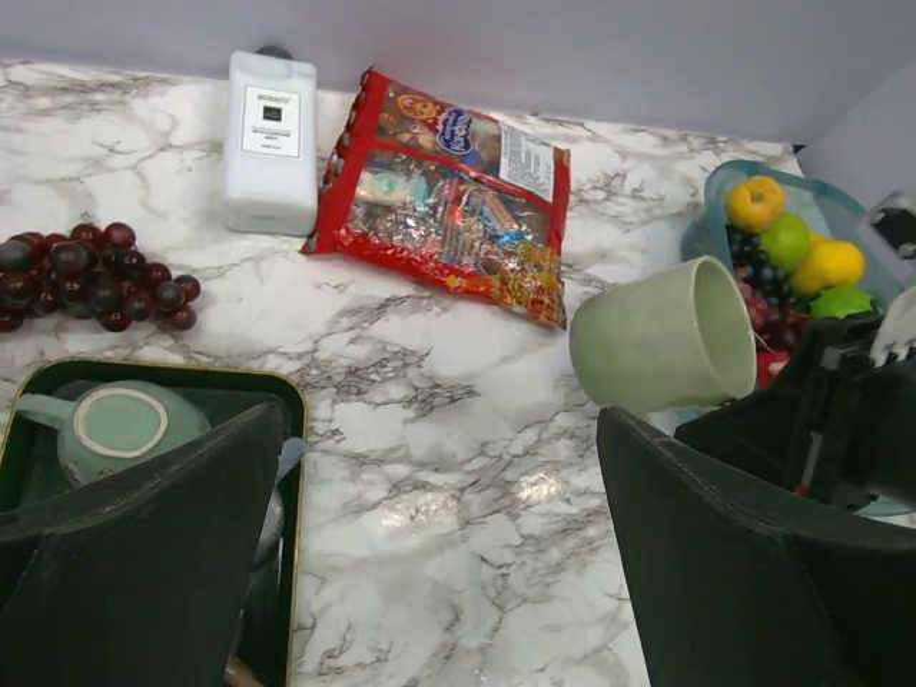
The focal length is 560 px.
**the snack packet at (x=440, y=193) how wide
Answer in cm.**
22.7 cm

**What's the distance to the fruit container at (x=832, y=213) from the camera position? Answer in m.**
0.653 m

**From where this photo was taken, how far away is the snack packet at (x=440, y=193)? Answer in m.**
0.506 m

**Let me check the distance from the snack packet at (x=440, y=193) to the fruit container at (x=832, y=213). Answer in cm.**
47.9 cm

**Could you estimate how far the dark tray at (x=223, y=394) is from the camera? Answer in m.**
0.416 m

